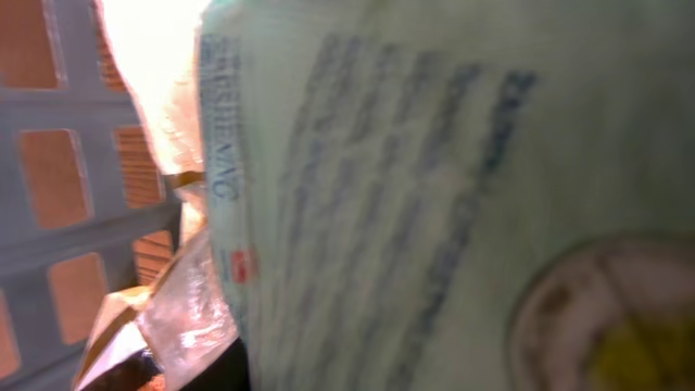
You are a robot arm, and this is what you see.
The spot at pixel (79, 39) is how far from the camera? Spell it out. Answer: nine centimetres
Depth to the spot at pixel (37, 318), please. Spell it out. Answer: nine centimetres
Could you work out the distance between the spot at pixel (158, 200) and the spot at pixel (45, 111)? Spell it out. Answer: four centimetres
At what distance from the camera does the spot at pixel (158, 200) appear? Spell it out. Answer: twelve centimetres
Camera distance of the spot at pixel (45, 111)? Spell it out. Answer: nine centimetres
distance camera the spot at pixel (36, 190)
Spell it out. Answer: nine centimetres
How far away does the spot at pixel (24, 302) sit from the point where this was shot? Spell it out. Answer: nine centimetres
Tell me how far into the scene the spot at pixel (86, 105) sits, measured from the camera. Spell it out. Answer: ten centimetres
